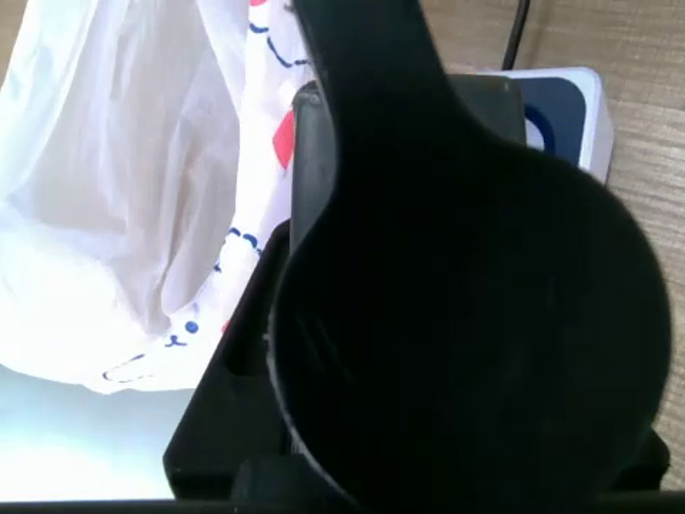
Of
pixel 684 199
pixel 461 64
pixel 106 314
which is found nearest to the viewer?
pixel 684 199

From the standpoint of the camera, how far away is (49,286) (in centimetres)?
27.2

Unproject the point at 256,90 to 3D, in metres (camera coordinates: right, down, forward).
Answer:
(-0.031, -0.060, 0.166)

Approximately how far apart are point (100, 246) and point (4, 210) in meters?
0.054

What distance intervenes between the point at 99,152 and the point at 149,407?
120.5 cm

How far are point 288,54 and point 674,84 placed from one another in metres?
0.147

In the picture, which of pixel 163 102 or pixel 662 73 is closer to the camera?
pixel 662 73

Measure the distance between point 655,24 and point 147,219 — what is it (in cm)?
29.2

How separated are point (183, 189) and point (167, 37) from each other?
0.100m

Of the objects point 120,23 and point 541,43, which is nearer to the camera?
point 541,43

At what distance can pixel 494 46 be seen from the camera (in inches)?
8.56

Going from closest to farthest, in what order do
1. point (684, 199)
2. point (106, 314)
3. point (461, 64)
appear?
point (684, 199) < point (461, 64) < point (106, 314)

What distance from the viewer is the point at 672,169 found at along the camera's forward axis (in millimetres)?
174

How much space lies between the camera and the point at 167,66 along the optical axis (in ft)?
1.005

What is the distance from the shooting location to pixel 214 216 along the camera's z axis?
29.0 centimetres

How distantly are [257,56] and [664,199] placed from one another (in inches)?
6.26

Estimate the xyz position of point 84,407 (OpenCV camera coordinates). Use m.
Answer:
(-0.818, 0.478, 1.459)

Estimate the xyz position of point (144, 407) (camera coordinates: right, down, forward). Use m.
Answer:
(-0.567, 0.431, 1.322)

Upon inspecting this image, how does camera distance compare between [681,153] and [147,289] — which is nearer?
[681,153]

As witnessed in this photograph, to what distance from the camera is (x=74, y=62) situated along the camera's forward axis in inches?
10.66

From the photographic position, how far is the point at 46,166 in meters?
0.273

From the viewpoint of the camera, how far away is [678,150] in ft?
0.572

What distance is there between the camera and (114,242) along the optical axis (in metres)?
0.300
